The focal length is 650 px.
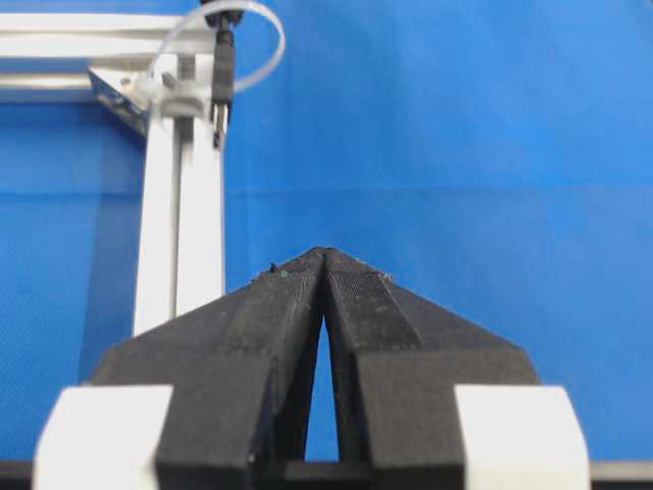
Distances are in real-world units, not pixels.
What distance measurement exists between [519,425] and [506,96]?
31.1 cm

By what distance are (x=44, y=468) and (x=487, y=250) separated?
24.4cm

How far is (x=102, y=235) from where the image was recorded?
268 millimetres

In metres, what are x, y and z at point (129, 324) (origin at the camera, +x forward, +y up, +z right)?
(0.245, -0.031, -0.070)

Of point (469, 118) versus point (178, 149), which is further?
point (469, 118)

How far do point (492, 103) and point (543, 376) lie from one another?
0.513 feet

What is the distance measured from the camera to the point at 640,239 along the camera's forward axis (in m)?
0.296

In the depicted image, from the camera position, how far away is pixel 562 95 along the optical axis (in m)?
0.353

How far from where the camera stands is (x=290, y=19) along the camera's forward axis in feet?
1.208

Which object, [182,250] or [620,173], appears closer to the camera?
[182,250]

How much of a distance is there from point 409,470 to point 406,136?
0.274 metres

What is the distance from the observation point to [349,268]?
130 mm

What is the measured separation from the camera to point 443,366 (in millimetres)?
72

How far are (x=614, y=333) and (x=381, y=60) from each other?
18.5 cm

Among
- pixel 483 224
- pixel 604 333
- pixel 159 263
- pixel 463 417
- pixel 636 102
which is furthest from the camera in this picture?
pixel 636 102

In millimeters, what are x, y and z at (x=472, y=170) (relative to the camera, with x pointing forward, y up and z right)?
(312, 34, 76)

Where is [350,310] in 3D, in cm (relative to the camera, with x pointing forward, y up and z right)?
(9.7, -1.0, 0.5)

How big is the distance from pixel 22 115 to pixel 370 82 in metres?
0.173

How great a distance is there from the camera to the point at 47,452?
0.062 metres

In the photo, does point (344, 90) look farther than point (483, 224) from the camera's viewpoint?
Yes

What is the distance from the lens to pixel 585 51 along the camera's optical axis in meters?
0.379

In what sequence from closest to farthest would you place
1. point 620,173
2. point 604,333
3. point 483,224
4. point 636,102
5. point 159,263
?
point 159,263, point 604,333, point 483,224, point 620,173, point 636,102

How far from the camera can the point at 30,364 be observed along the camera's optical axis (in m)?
0.232
